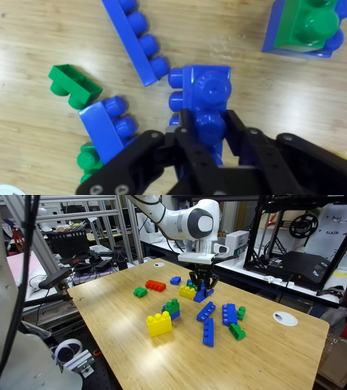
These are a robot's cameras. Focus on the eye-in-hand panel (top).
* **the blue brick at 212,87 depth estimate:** 13.9 centimetres
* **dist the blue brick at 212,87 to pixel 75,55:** 23.6 centimetres
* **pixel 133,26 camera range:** 25.0 centimetres
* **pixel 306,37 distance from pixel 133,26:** 18.7 centimetres
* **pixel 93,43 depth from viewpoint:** 28.7 centimetres
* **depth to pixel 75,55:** 29.2 centimetres
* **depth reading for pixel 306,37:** 17.4 centimetres
